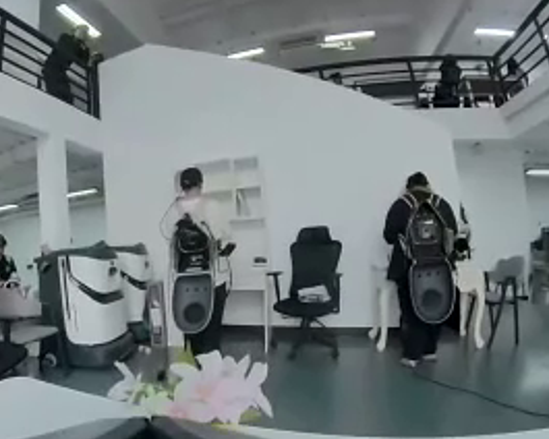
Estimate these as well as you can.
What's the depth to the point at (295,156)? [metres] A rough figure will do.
I'd estimate 3.14 metres.
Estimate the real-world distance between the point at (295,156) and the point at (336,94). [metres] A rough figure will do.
About 0.74 metres, straight-line.
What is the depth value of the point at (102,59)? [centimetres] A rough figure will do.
The depth is 354 centimetres.
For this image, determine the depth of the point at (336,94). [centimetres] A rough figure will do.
Roughly 315 centimetres.
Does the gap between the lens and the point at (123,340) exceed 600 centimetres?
no
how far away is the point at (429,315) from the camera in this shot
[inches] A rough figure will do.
About 90 inches.
